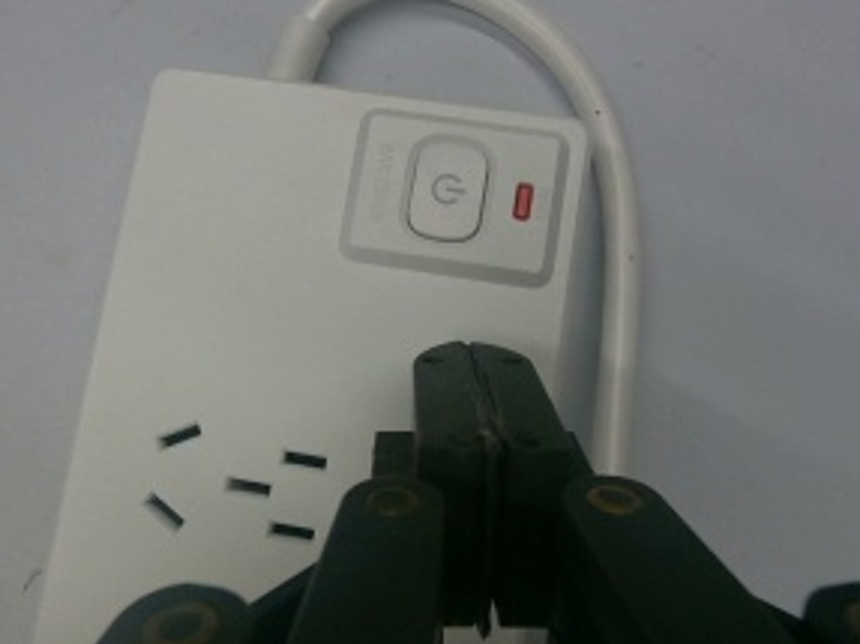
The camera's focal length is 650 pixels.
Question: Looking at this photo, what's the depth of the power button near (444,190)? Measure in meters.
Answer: 0.117 meters.

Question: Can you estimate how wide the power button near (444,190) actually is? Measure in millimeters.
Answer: 14 millimeters.

